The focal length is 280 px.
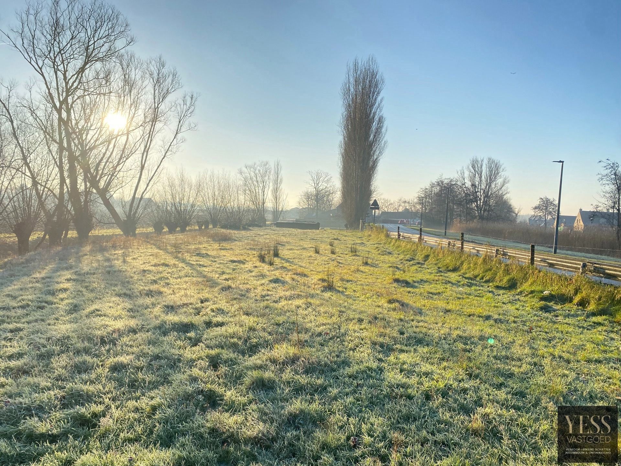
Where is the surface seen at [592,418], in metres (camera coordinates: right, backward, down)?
(2.72, -2.71, 1.79)

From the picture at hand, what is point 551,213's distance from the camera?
54719 millimetres

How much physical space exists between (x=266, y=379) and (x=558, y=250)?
2380cm

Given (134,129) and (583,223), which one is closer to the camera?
(134,129)

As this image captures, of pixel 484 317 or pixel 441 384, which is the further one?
pixel 484 317

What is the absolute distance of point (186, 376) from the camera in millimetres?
3000

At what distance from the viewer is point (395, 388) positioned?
9.77ft

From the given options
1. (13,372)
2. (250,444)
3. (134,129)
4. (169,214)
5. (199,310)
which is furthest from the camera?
(169,214)

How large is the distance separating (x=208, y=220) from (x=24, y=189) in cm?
1862

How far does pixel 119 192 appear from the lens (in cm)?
2059

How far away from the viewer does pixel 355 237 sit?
23.4 metres

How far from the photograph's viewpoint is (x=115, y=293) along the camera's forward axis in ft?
19.4

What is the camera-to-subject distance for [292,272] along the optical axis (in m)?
8.83

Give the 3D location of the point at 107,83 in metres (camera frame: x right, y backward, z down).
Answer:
(-11.83, -16.34, -8.70)

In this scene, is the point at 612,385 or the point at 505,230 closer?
the point at 612,385

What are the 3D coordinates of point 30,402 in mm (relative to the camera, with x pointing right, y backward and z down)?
(-2487, -2488, 1505)

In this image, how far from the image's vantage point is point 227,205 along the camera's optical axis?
35.2 metres

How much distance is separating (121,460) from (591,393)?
4.58 meters

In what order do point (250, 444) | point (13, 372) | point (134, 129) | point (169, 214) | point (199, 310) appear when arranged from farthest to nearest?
point (169, 214) → point (134, 129) → point (199, 310) → point (13, 372) → point (250, 444)

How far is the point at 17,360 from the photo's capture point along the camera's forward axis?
3189 millimetres

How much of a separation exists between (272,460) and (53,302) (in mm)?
5593

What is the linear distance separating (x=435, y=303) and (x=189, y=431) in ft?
18.9

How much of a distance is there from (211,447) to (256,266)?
7.56m
